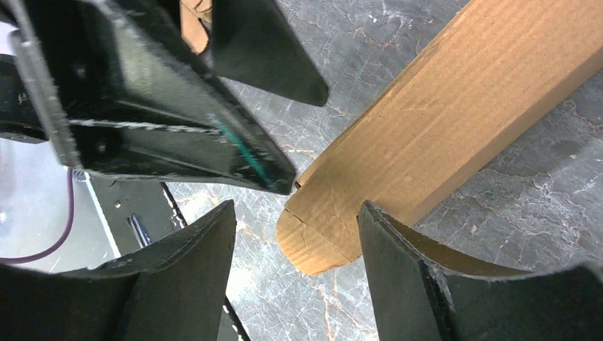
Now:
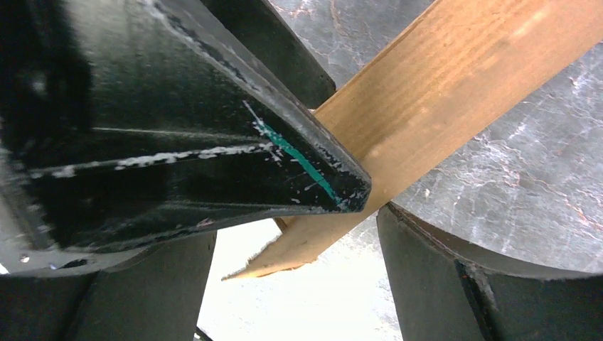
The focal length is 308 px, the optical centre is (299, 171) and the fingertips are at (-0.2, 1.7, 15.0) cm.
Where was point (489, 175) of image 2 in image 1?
[545, 226]
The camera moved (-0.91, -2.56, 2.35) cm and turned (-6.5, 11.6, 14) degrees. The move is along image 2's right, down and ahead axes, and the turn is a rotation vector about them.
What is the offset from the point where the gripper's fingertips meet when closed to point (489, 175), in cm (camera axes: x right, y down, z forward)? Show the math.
In image 1: (545, 226)
Lens distortion: small
With the camera's turn undone = (545, 226) rotated by (6.5, -11.6, -14) degrees = (457, 140)
Parallax in y = 140 − 175 = -35 px
Pixels from centre = 140 − 171 = -31 px
Depth = (focal length × move down − pixels from centre × move ahead) ÷ parallax = (308 × (-2.56) − (-31) × 2.35) ÷ (-35) = (-788.48 − (-72.85)) ÷ (-35) = -715.63 ÷ (-35) = 20.4 cm
Right of the camera = (x − centre x) × depth ÷ focal length = (489 − 299) × 20.4 ÷ 308 = 12.6 cm
Down from the camera = (y − centre y) × depth ÷ focal length = (175 − 171) × 20.4 ÷ 308 = 0.3 cm
Offset = (right, down, depth) − fingertips = (12.6, 0.3, 20.4) − (-0.2, 1.7, 15.0) = (12.8, -1.4, 5.4) cm
Between the fingers? no
